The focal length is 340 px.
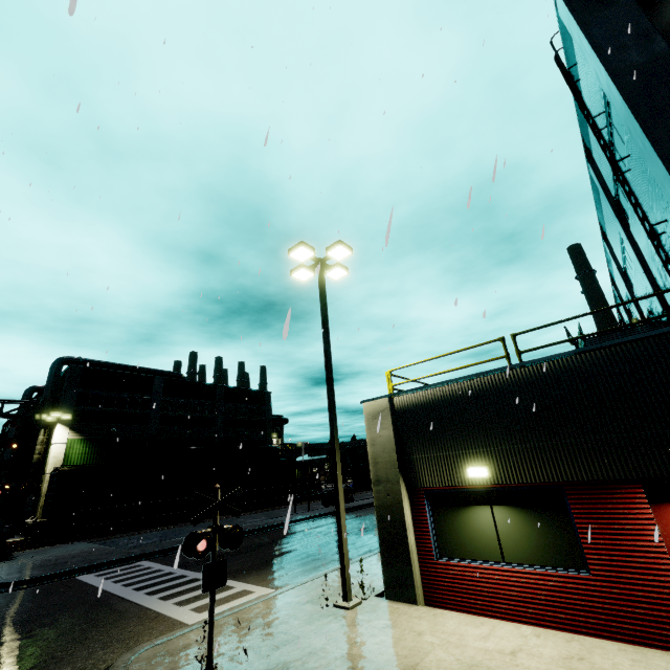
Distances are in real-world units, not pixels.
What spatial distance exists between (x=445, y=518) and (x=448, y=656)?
109 inches

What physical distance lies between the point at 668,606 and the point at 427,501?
4.30 metres

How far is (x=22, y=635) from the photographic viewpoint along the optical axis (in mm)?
8805

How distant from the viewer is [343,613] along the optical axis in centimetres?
770

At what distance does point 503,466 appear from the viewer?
7.47 m

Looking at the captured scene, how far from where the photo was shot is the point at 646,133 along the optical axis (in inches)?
275

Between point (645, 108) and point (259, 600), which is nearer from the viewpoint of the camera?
point (645, 108)

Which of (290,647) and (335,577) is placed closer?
(290,647)

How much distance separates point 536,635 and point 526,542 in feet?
4.88

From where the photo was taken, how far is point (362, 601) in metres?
8.32

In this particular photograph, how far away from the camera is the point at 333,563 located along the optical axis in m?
13.0

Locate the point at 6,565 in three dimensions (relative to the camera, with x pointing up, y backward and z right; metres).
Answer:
(-11.70, -16.98, -16.64)

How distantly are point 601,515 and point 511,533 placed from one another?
1.76 metres

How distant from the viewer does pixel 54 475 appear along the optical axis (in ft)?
88.4

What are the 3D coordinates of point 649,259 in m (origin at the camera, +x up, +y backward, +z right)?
(2.75, -12.14, 11.40)

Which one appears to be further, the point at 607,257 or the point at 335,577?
the point at 607,257

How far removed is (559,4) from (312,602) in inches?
687

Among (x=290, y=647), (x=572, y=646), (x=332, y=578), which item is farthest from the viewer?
(x=332, y=578)

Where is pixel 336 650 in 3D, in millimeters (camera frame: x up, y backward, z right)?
(-5800, -6156, 29)

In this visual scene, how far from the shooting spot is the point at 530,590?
21.8 ft

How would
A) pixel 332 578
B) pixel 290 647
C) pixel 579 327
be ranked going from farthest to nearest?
pixel 579 327
pixel 332 578
pixel 290 647

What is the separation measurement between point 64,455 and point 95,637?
2959 centimetres

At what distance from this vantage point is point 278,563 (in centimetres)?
1370
